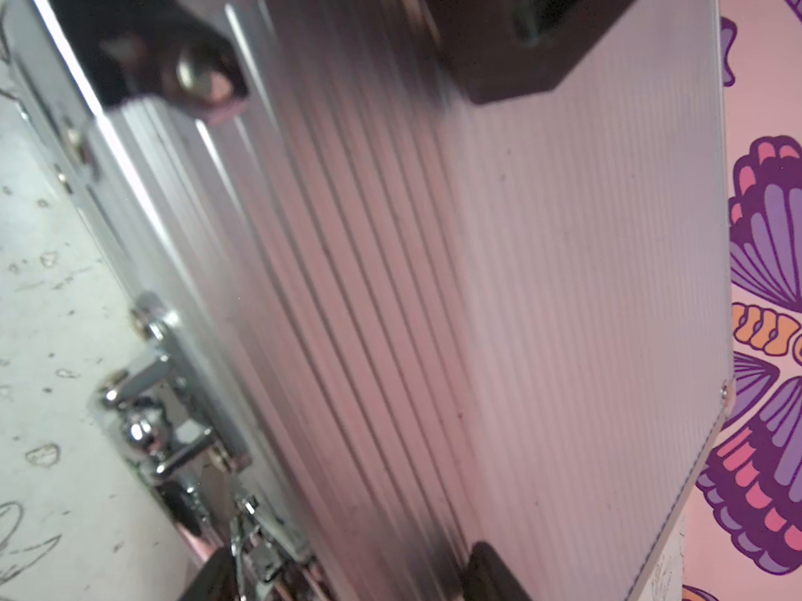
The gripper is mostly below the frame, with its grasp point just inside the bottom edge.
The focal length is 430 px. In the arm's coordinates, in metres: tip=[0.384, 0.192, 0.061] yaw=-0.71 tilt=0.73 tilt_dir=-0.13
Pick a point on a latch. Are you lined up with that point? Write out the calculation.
Latch: at (273, 567)
Where the gripper would land if it went straight down: (353, 572)
Gap right in the image ≈ -0.016 m
Gap up in the image ≈ 0.005 m
Image right, in the arm's axes = (cos(yaw), sin(yaw)) = (cos(-0.71), sin(-0.71)) = (0.758, -0.652)
Image up, in the arm's axes = (-sin(yaw), cos(yaw)) = (0.652, 0.758)
Move = gap right × image right + gap up × image up = -0.016 × (0.758, -0.652) + 0.005 × (0.652, 0.758) = (-0.009, 0.014) m
Target = tip + move = (0.384, 0.192) + (-0.009, 0.014) = (0.375, 0.206) m
Length of the move = √((-0.009)² + 0.014²) = 0.017 m
Lined up (within 0.02 m)? 0.017 < 0.02, so yes
